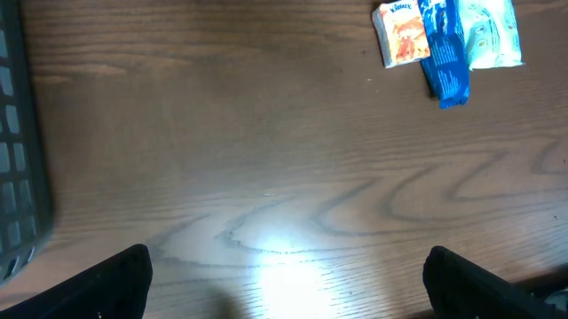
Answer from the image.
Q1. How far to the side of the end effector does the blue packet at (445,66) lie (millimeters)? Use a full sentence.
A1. Measured sideways from the fingers, the position of the blue packet at (445,66) is 203 mm to the right.

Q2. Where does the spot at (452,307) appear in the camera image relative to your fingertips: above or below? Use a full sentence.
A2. In the camera image, the spot at (452,307) is below the fingertips.

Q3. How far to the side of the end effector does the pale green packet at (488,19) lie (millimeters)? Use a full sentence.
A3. Measured sideways from the fingers, the position of the pale green packet at (488,19) is 265 mm to the right.

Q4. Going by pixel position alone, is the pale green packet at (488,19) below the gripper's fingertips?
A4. No.

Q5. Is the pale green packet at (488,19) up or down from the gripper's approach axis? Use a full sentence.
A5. In gripper coordinates, pointing straight at the pale green packet at (488,19) requires the gripper to move up.

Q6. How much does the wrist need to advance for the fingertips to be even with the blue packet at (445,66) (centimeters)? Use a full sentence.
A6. The gripper's remaining advance to be level with the blue packet at (445,66) is 30.9 cm.

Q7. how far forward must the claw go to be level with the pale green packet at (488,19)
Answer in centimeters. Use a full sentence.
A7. The fingertips would draw level with the pale green packet at (488,19) after a forward move of 34.6 cm.

